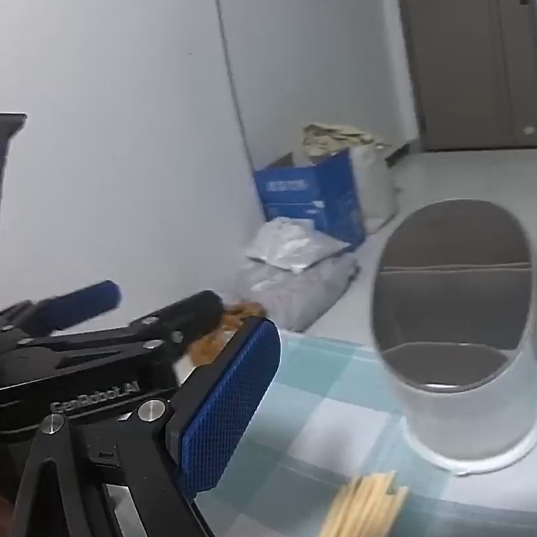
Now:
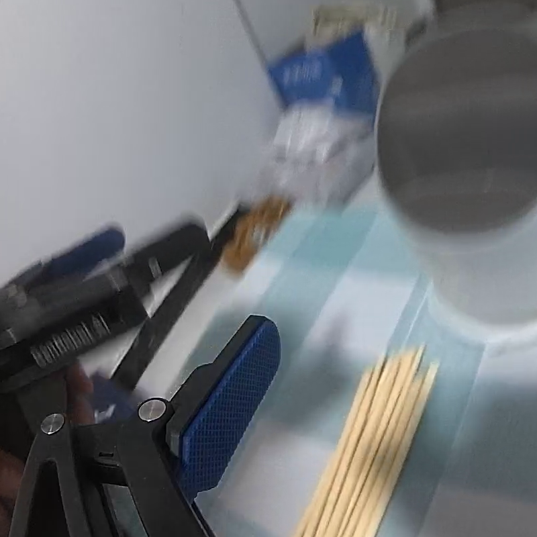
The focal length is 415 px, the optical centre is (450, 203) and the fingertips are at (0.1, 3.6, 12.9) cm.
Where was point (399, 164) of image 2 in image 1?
[388, 326]
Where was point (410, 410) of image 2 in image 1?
[383, 520]
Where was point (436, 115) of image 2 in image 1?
[424, 283]
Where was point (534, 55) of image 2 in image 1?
[510, 235]
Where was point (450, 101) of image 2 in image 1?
[437, 273]
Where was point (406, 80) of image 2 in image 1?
[402, 249]
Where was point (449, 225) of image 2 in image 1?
[429, 379]
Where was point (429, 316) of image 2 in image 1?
[401, 445]
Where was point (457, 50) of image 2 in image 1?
[444, 227]
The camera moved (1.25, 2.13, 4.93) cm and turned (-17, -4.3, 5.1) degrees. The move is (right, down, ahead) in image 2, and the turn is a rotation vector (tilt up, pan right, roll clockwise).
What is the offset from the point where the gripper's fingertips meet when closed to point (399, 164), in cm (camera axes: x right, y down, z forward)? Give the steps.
Same point in image 1: (388, 326)
Lens distortion: too large to triangulate
Estimated depth ≈ 22.9 cm
Right of the camera = (x - centre x) * depth / focal length = (399 - 450) * 22.9 / 415 = -2.8 cm
Down from the camera = (y - centre y) * depth / focal length = (164 - 203) * 22.9 / 415 = -2.2 cm
From the fingertips = (right, down, depth) - fingertips = (-2.8, -2.2, 22.9) - (0.1, 3.6, 12.9) = (-2.9, -5.8, 10.0) cm
Between the fingers? no
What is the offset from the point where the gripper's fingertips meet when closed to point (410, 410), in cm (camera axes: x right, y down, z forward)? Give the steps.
Same point in image 1: (383, 520)
Lens distortion: too large to triangulate
Estimated depth ≈ 22.7 cm
Right of the camera ≈ -2.4 cm
Down from the camera ≈ 12.5 cm
From the fingertips = (right, down, depth) - fingertips = (-2.4, 12.5, 22.7) - (0.1, 3.6, 12.9) = (-2.5, 8.9, 9.8) cm
Between the fingers? no
